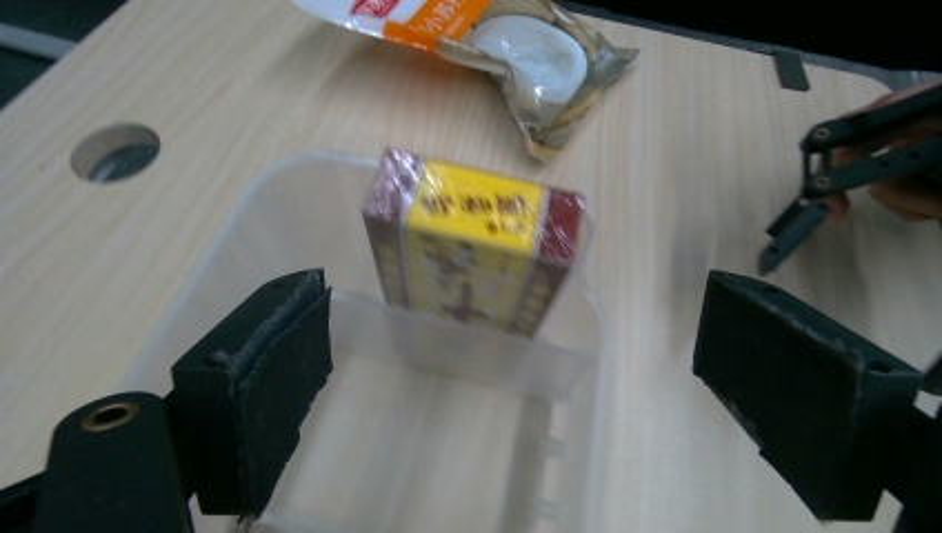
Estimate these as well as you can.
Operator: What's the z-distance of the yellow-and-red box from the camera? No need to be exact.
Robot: 130 mm.
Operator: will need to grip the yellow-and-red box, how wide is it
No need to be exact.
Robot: 57 mm.
